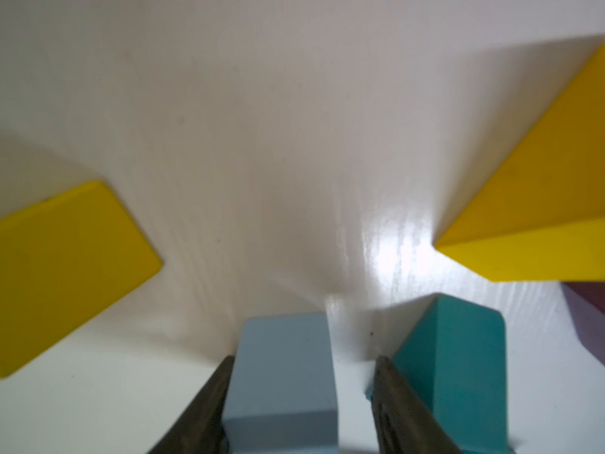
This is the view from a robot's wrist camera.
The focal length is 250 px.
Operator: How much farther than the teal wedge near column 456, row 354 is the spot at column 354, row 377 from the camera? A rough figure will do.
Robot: 1 inch
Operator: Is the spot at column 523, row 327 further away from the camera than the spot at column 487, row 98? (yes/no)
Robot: yes
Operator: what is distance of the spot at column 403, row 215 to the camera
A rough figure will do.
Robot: 3 inches
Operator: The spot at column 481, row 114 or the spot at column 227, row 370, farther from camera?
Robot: the spot at column 227, row 370
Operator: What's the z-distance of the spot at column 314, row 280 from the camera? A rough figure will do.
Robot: 3 inches
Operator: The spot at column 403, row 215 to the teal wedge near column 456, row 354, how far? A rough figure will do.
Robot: 2 inches
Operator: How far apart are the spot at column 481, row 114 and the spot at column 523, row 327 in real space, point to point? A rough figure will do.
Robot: 3 inches
